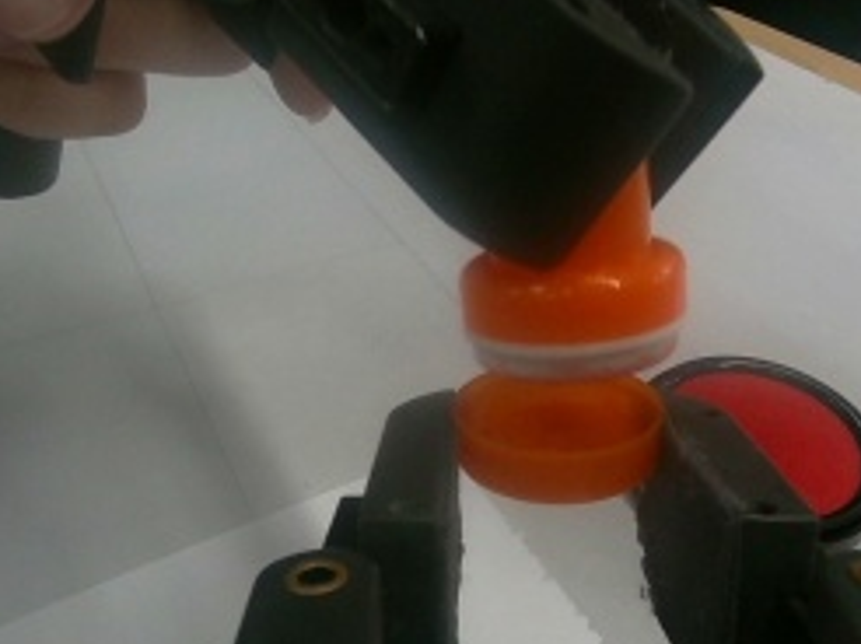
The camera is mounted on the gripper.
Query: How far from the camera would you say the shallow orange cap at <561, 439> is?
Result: approximately 8.3 cm
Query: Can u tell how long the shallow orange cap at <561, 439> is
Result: approximately 2.3 cm
